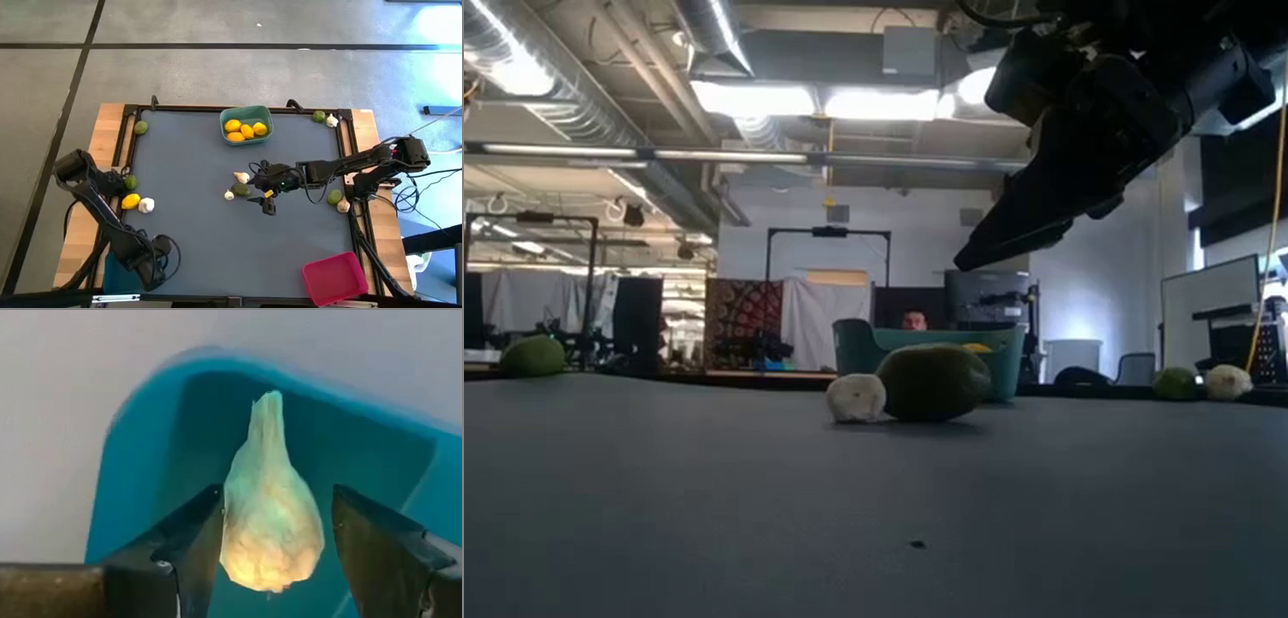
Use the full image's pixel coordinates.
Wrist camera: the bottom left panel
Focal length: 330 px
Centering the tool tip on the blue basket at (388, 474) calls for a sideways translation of six centimetres right.
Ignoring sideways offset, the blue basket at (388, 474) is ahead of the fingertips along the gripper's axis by four centimetres.
